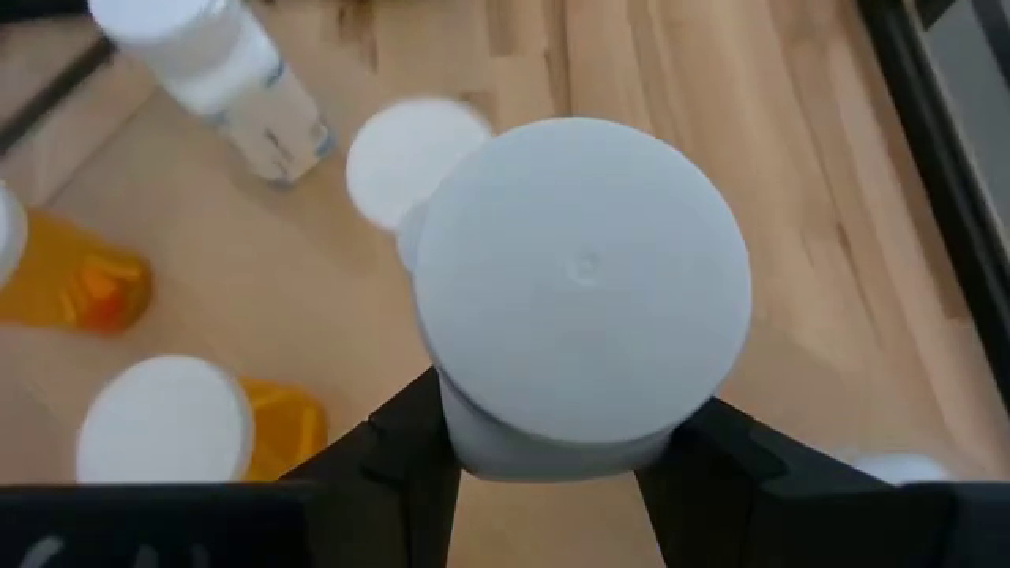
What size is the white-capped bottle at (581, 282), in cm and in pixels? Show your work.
Physical size ≈ 5.4 cm
Edges: (537, 121), (632, 467)
Size in the image = √((632 − 537)² + (467 − 121)²) = 359 px
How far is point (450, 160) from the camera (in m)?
0.148
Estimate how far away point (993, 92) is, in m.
0.388
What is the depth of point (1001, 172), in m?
0.352
